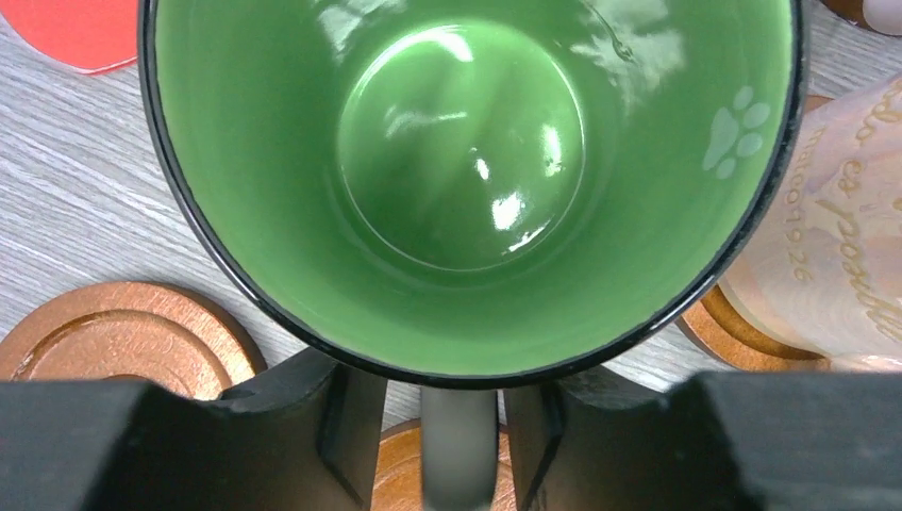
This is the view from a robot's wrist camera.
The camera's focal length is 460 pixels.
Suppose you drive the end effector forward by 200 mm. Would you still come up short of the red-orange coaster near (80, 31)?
No.
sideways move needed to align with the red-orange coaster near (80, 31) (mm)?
146 mm to the left, roughly.
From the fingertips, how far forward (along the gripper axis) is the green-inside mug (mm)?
31 mm more.
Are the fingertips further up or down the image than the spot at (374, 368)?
In the image, the fingertips appear further up.
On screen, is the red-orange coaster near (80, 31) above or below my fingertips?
In the camera image, the red-orange coaster near (80, 31) is above the fingertips.
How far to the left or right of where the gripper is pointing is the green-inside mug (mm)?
Around 10 mm to the right.
